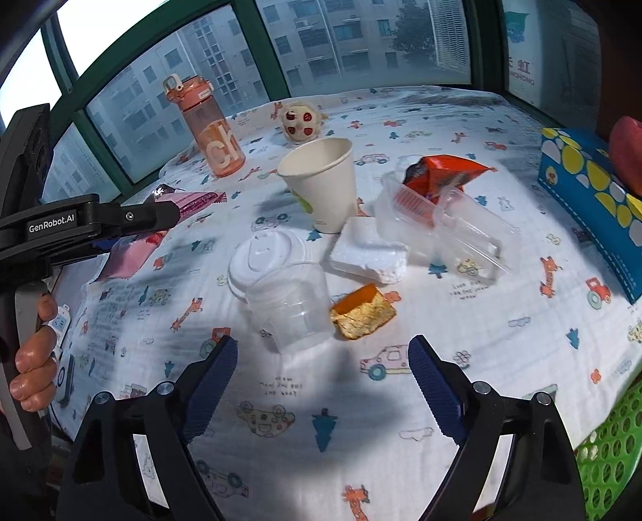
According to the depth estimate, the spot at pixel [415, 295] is 19.2 cm from the camera.
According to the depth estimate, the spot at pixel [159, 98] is 46.2 cm from the camera.
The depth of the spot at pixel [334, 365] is 17.6 cm.
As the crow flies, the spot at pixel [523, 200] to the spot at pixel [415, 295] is 20.0 cm.
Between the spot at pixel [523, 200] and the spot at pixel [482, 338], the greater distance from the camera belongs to the spot at pixel [523, 200].
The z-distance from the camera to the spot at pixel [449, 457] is 10.9 cm.
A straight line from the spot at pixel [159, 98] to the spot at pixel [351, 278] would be 75.0 cm long.
